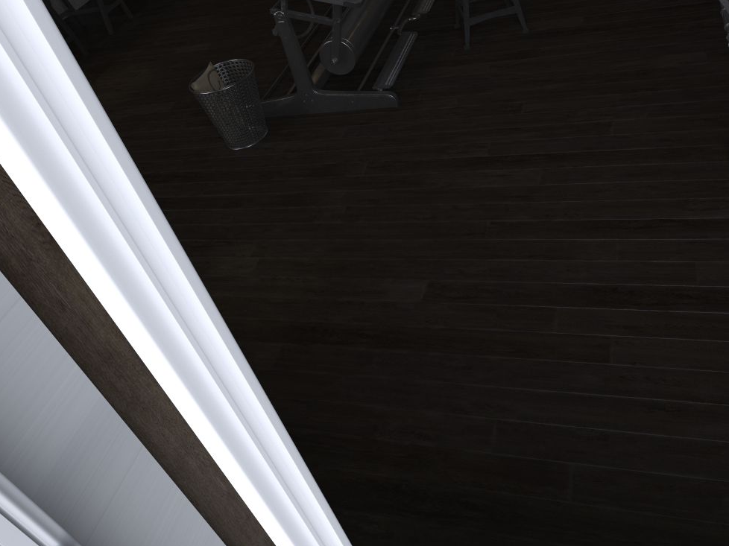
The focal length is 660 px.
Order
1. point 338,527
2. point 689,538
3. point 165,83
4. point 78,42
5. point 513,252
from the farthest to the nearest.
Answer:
point 78,42 > point 165,83 > point 513,252 > point 689,538 > point 338,527

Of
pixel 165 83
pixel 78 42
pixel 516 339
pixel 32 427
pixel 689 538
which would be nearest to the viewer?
pixel 32 427

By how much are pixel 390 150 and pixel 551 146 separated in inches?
29.2

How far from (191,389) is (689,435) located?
1781 mm

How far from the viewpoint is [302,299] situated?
249cm

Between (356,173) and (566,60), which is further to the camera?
(566,60)

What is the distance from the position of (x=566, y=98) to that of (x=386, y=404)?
179cm

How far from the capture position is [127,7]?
20.0ft

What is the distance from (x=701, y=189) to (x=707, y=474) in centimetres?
114

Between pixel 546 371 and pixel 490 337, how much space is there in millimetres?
220

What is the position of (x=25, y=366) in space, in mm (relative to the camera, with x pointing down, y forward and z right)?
(87, 626, -317)

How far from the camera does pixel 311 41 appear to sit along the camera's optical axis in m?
4.32

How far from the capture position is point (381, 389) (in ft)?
6.86

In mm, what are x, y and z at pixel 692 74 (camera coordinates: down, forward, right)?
(-895, 2921, 1475)

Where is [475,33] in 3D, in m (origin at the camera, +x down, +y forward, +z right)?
(-1.40, 3.79, 0.65)

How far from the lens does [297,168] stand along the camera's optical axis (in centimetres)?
319

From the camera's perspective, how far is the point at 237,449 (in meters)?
0.28

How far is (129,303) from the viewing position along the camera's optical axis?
0.70 feet

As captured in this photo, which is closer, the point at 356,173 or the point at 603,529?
the point at 603,529

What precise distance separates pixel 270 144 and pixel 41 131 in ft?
10.9

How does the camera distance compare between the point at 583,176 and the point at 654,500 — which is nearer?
the point at 654,500

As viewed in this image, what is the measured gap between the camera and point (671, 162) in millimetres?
2522

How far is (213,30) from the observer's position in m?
5.00
